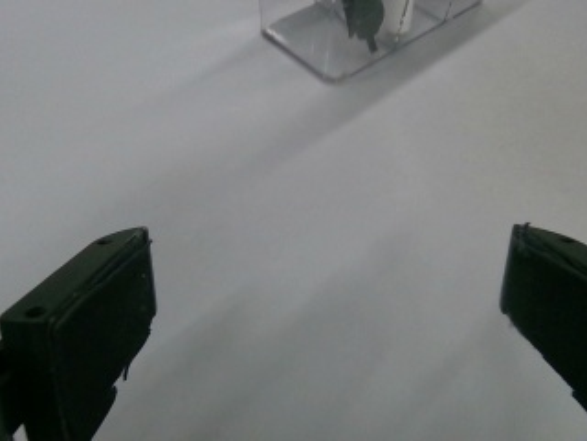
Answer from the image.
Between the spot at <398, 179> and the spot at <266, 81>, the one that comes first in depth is the spot at <398, 179>.
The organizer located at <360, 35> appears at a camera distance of 18.8 cm.
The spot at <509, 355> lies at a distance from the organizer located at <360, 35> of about 14.8 cm.
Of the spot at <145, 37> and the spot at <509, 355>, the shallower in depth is the spot at <509, 355>.
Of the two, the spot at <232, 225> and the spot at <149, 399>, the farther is the spot at <232, 225>.
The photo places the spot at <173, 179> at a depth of 15.7 cm.
